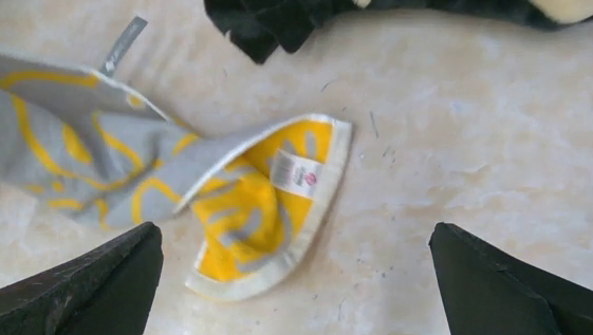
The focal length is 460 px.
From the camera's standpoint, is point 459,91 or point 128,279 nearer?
point 128,279

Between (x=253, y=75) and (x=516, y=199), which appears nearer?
(x=516, y=199)

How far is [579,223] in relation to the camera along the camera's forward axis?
303 millimetres

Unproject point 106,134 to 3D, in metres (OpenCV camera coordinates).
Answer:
(-0.168, -0.029, 0.411)

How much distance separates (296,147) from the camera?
0.38 m

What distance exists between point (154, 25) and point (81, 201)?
0.632ft

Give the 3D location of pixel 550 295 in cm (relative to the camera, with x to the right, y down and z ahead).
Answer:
(4.8, 2.4, 8.4)

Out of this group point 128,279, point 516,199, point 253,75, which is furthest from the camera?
point 253,75

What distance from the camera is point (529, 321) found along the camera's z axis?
8.5 cm

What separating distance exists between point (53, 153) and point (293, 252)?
21.1 cm

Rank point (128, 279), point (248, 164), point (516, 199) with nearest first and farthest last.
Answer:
point (128, 279), point (516, 199), point (248, 164)

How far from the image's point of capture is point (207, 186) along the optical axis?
1.222 ft

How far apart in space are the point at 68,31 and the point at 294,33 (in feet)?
0.98

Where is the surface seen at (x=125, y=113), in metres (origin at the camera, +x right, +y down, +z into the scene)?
(-0.158, -0.050, 0.427)

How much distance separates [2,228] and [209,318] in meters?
0.25

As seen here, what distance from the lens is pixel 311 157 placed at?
1.237 feet

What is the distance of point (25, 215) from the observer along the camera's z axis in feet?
1.51

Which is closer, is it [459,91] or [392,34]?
[459,91]

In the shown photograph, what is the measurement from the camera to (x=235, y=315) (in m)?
0.36

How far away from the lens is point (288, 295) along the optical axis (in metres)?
0.35

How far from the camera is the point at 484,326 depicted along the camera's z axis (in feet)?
0.34

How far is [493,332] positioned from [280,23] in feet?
1.00

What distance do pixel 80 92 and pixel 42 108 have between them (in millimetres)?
33
